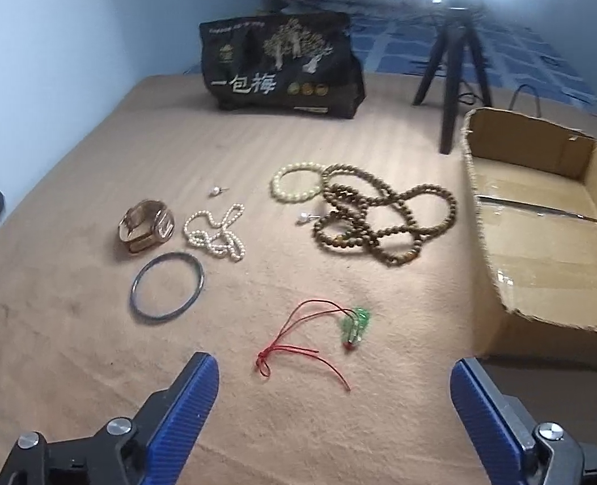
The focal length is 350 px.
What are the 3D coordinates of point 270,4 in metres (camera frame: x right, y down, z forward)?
(-0.120, -0.855, 1.045)

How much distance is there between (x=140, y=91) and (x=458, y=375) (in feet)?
2.433

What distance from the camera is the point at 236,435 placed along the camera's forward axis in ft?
0.637

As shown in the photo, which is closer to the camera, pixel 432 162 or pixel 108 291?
pixel 108 291

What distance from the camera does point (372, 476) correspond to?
6.57 inches

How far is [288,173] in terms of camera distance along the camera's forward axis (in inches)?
14.55

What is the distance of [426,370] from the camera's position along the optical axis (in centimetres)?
20.7

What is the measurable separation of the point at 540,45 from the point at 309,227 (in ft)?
3.830

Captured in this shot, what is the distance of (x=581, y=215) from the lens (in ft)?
0.894

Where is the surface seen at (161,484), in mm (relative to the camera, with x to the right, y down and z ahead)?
(-34, 55, 63)

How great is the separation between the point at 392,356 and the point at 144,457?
185 millimetres

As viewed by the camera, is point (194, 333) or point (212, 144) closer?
point (194, 333)

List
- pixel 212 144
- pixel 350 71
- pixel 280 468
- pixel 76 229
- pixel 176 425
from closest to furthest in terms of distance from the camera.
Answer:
pixel 176 425 < pixel 280 468 < pixel 76 229 < pixel 350 71 < pixel 212 144

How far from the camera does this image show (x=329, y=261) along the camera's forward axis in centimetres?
27.9

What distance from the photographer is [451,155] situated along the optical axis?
0.371m

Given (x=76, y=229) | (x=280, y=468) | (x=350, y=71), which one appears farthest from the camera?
(x=350, y=71)

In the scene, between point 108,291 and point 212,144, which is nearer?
point 108,291

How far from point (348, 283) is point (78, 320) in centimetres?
24.8

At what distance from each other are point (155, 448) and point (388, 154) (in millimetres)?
370

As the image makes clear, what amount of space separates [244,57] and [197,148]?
15.1 cm

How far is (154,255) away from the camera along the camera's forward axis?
311mm

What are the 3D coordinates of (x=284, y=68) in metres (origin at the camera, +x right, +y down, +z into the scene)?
(-0.023, -0.236, 0.434)

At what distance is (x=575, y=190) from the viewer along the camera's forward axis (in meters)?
0.297
